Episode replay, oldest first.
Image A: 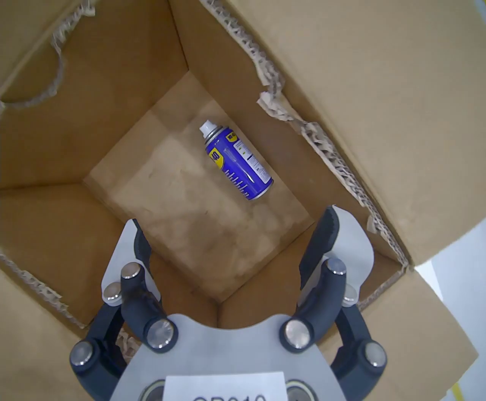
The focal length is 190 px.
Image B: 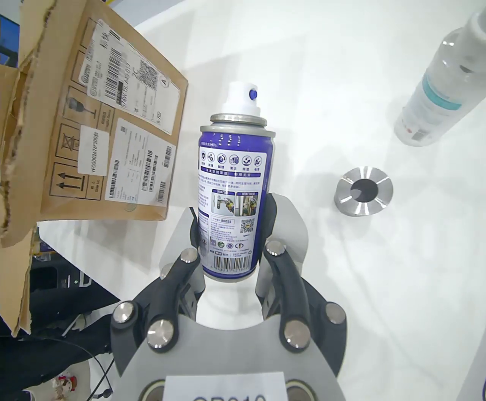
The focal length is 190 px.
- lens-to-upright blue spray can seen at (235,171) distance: 9 centimetres
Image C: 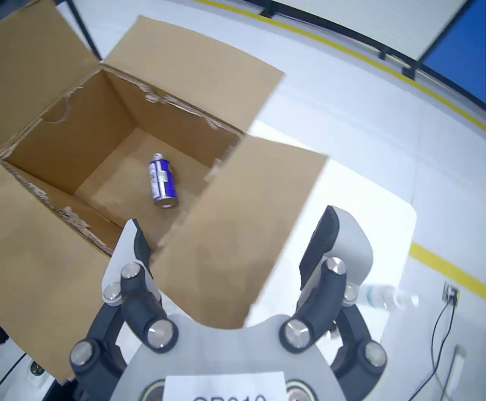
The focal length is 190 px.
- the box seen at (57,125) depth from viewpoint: 30 centimetres
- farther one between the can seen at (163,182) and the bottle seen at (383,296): the can
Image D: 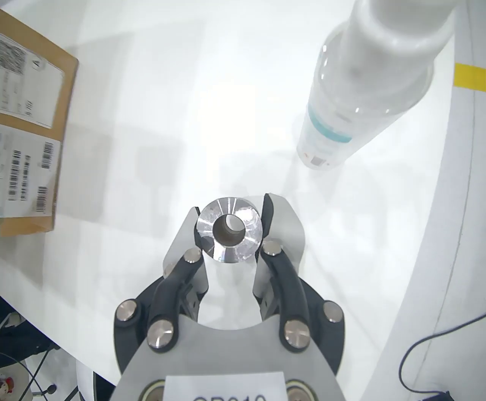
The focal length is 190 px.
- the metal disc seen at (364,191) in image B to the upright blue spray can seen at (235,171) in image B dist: 11 centimetres
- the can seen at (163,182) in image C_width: 4 centimetres
